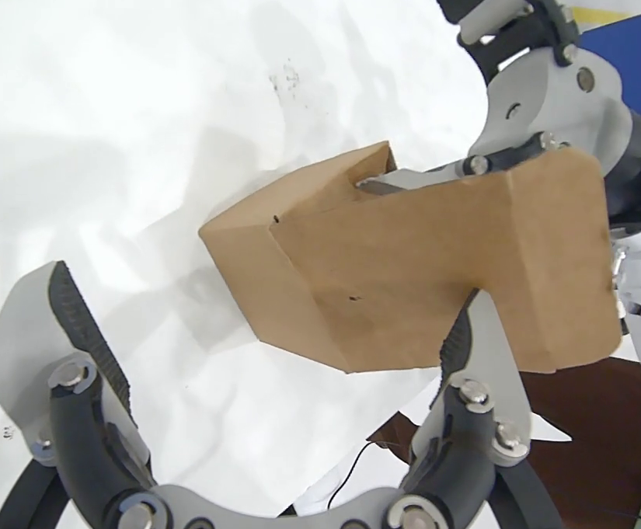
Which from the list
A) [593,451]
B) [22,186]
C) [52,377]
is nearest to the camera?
[52,377]

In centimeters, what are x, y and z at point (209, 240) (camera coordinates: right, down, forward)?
(-6.1, -1.3, 20.0)

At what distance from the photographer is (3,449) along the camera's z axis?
5.79 inches

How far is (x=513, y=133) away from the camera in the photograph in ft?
0.61

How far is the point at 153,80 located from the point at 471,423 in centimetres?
20.4

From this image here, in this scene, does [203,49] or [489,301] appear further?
[203,49]

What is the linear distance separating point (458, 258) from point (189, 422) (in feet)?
0.57

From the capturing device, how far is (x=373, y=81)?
0.29 m

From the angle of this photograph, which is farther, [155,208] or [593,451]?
[593,451]

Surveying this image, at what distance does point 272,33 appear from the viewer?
0.23 m

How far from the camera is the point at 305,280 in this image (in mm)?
163

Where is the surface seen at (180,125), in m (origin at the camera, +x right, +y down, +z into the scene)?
(-0.076, -0.076, 0.196)

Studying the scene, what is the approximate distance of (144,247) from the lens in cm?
18.7

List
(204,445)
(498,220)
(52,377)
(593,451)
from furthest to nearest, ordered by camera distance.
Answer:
(593,451) > (204,445) > (498,220) > (52,377)

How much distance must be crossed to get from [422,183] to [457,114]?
246mm

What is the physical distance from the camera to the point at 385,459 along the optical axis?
145.4 cm

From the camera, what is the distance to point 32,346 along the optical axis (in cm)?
7.1

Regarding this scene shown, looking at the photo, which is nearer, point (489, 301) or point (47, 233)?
point (489, 301)

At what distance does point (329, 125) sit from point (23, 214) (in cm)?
19.7

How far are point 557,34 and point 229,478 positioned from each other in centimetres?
30.0

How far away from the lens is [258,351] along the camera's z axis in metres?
0.24

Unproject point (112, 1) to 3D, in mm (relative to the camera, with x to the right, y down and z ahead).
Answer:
(-101, -130, 169)

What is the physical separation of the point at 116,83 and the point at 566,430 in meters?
1.03
